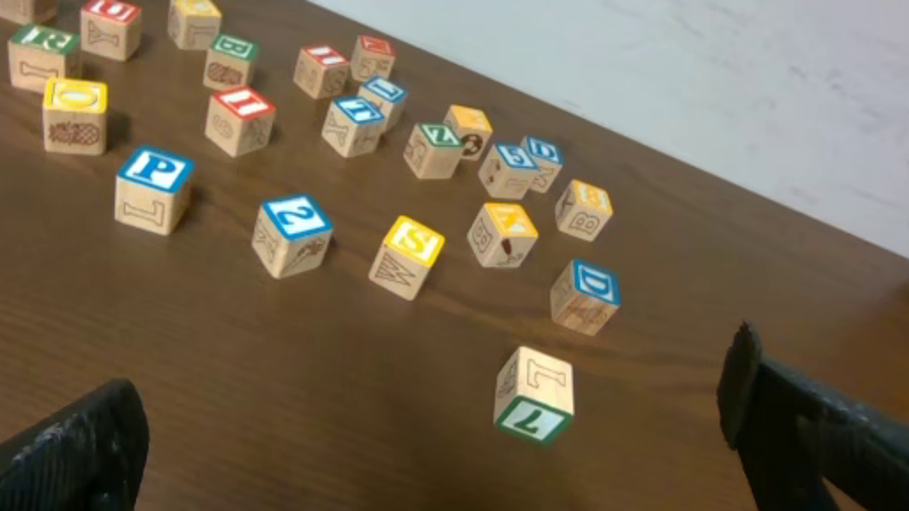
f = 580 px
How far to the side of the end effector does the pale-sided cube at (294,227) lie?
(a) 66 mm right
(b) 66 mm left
b
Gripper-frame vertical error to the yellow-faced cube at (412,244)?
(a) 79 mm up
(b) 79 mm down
b
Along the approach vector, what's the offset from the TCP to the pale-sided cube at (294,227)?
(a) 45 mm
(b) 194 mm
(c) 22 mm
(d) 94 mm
b
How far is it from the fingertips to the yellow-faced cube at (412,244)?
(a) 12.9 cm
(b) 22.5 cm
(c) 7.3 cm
b
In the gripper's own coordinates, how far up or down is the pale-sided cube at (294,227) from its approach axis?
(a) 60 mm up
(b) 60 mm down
b
